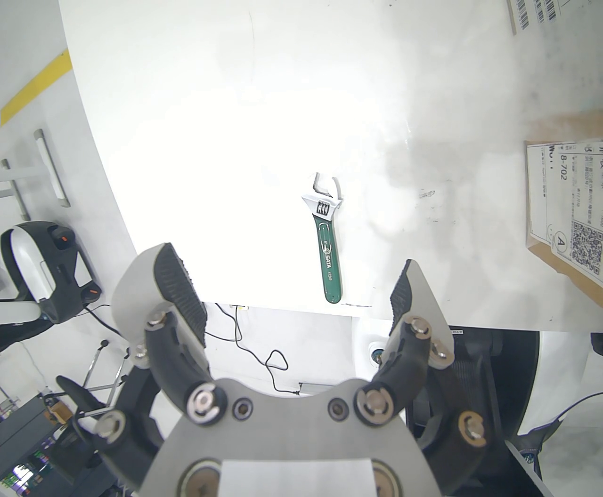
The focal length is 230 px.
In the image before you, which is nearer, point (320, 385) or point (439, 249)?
point (439, 249)

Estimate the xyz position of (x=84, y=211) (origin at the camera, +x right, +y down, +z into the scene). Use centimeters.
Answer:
(-131.5, -24.9, 134.6)

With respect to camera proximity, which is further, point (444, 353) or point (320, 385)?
point (320, 385)

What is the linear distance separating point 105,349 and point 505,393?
2.738 metres

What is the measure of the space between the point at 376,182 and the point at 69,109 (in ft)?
5.517

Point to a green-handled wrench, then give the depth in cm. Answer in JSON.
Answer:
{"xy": [327, 250], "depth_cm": 25.4}

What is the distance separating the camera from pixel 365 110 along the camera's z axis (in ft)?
0.645

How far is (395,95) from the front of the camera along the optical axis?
0.185 meters

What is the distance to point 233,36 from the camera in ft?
0.669

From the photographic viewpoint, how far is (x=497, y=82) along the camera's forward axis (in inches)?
6.24

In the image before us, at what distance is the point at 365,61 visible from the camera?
182 millimetres

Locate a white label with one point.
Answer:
(566, 207)

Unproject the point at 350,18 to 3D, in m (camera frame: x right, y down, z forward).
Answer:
(0.047, -0.193, 0.173)

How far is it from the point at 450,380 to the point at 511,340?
755 mm

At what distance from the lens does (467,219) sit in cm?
20.4

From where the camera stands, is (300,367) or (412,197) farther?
(300,367)

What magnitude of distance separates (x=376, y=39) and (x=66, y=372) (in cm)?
380.8

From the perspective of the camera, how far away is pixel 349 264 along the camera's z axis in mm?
260

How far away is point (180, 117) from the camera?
0.833 ft
